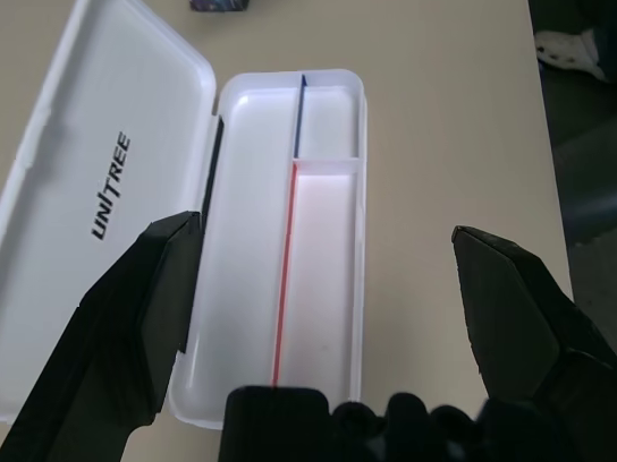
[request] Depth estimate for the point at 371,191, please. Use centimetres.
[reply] Roughly 24.5 cm.
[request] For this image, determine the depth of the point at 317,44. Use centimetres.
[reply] Roughly 29.2 cm.
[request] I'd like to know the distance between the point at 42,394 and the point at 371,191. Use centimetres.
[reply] Roughly 19.8 cm.
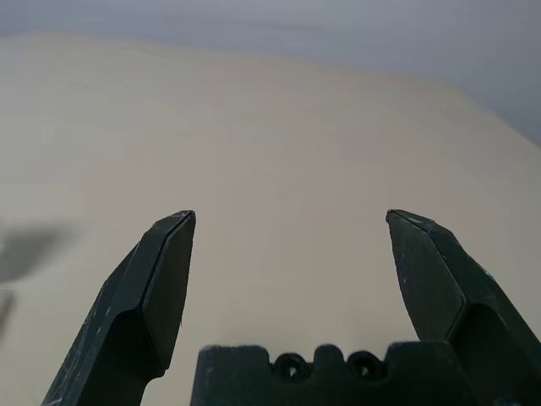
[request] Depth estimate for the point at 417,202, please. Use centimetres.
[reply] Roughly 34.2 cm.
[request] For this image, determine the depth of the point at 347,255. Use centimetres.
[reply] Roughly 26.5 cm.
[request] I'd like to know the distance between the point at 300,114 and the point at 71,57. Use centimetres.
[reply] Roughly 52.3 cm.
